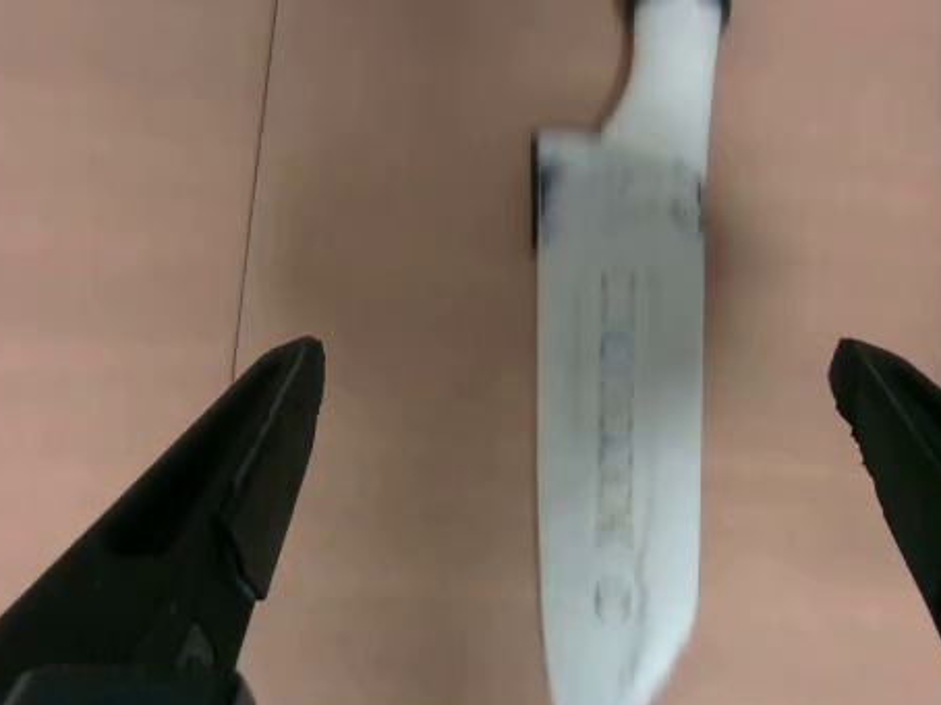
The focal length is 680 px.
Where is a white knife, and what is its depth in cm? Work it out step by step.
Position in the image: (620, 237)
Edges: (540, 359), (702, 368)
Apparent size = √((702 - 540)² + (368 - 359)²) = 162 px
Actual size ≈ 4.7 cm
Distance from the camera = focal length · actual size / apparent size = 680 · 4.7 / 162 = 19.7 cm
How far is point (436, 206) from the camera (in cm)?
19.9
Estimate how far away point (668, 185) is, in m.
0.190
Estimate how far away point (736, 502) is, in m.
0.196
